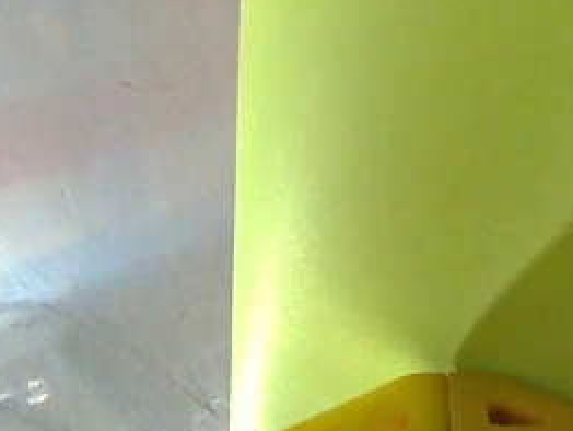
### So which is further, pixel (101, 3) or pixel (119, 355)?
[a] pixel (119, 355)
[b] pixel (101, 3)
a

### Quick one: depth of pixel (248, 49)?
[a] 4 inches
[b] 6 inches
a

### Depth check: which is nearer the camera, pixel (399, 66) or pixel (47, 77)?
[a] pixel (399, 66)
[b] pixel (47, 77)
a

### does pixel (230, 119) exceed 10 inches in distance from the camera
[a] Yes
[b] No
b

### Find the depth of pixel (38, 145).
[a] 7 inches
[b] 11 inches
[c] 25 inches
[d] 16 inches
a

